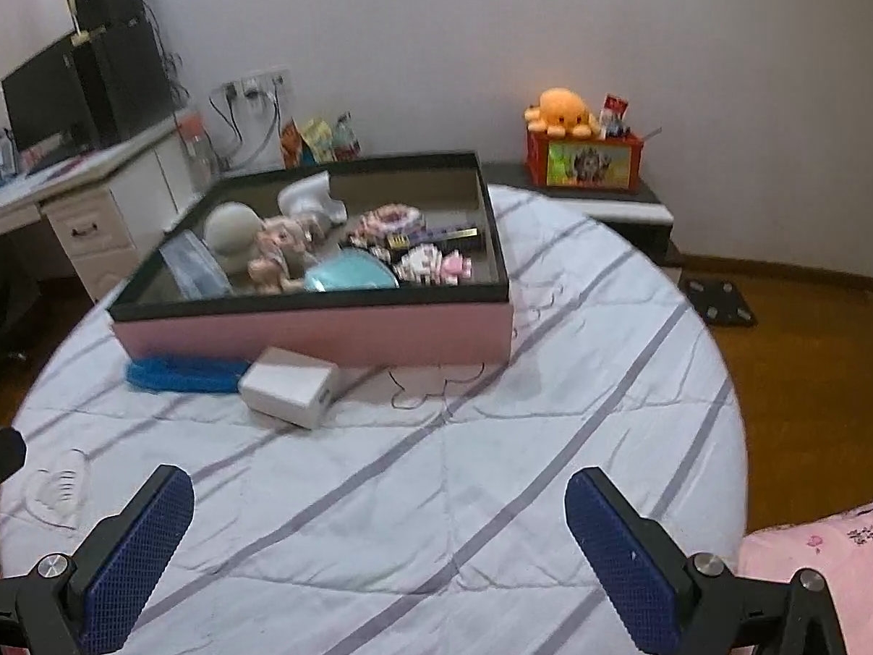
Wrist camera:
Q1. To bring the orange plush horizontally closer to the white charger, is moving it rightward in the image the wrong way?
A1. Yes.

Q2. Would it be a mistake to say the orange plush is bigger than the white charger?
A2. No.

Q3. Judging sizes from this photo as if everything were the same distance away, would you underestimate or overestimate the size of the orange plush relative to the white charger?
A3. Underestimate.

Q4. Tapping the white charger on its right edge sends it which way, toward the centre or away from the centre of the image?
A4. Away from the centre.

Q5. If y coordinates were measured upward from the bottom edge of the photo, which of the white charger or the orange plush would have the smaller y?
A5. The white charger.

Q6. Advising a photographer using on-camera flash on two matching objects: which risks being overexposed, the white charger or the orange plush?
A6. The white charger.

